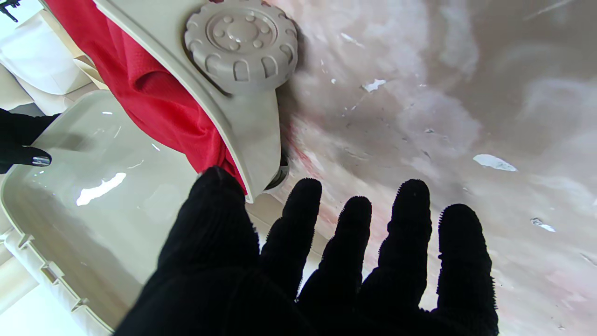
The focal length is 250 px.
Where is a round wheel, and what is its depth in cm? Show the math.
Position in the image: (241, 43)
Edges: (186, 47), (297, 47)
Size in pixels = 297 - 186 = 111 px
True size ≈ 5.5 cm
Depth = focal length * true size / size in pixels = 250 * 5.5 / 111 = 12.4 cm
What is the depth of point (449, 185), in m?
0.152
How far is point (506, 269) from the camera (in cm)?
17.2
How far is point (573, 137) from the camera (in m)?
0.093
